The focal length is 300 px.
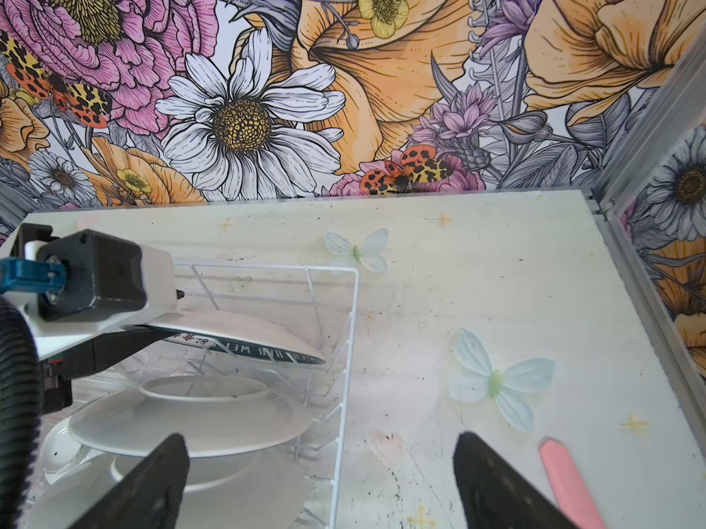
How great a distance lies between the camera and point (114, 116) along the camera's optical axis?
46.3 centimetres

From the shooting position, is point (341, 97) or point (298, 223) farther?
point (298, 223)

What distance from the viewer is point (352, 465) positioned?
0.993ft

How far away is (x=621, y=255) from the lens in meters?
0.469

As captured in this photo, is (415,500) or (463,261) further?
(463,261)

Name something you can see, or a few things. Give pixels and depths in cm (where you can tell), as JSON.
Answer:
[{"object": "pink bar", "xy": [565, 481], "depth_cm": 28.5}, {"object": "rack", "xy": [352, 321]}, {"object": "rearmost plate", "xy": [254, 338]}]

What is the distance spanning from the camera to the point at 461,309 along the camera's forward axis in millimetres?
398

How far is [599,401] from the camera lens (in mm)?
329

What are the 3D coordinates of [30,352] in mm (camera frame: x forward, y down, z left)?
(83, 26, 104)

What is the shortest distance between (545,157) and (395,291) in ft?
1.003

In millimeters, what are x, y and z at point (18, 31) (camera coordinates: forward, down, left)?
(374, -301, 457)

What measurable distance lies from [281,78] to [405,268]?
0.304 m

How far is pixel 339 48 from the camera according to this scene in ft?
1.263

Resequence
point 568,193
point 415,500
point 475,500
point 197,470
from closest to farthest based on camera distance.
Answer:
1. point 475,500
2. point 197,470
3. point 415,500
4. point 568,193

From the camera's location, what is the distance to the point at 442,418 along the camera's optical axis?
1.065 feet

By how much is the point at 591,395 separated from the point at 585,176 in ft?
1.097

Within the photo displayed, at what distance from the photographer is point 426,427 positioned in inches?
12.60

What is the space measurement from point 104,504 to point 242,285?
1.343 ft
